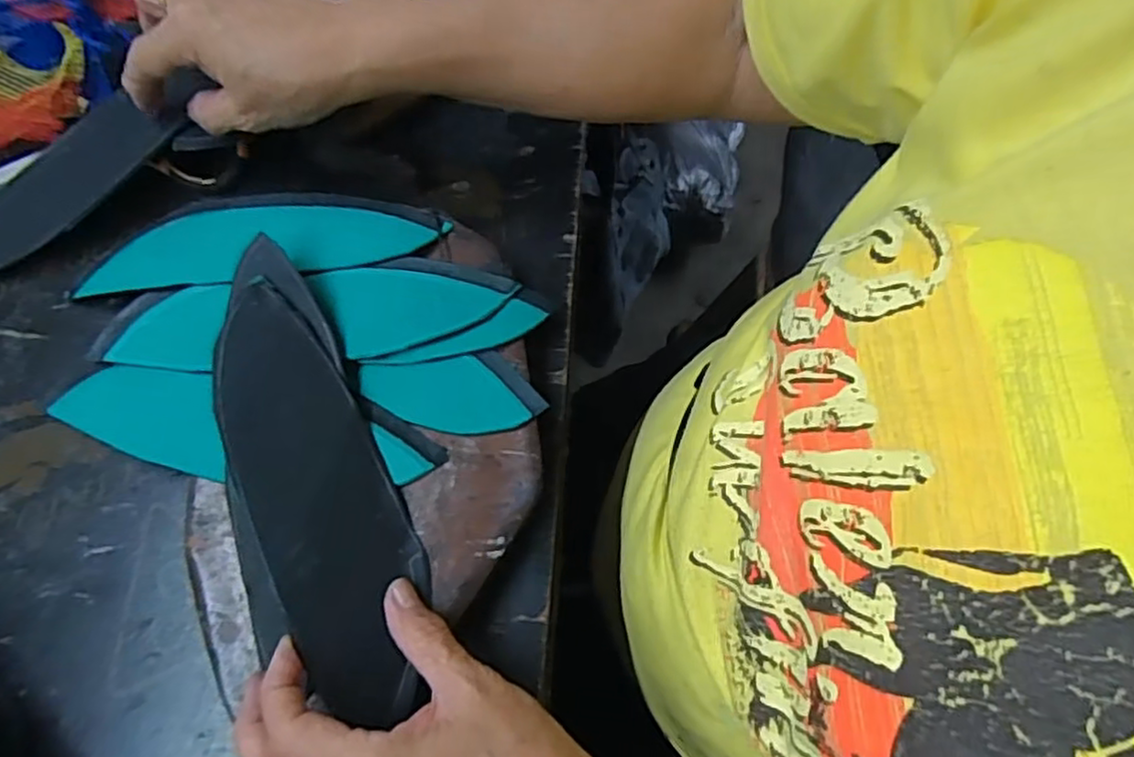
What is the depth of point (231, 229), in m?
0.38
